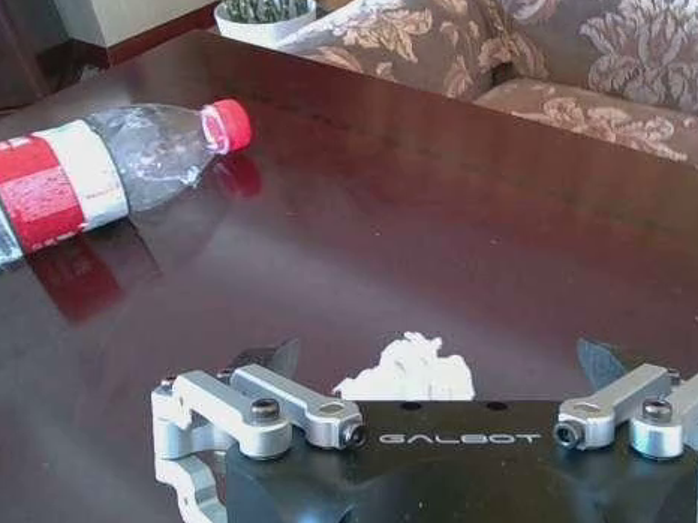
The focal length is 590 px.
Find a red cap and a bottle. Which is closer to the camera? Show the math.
Red cap: pixel (226, 125), depth ≈ 37.0 cm
Bottle: pixel (20, 195), depth ≈ 29.2 cm
Depths: 29.2 < 37.0
Answer: bottle
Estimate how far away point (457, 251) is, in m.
0.324
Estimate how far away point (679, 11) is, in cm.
116.0
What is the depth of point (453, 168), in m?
0.383
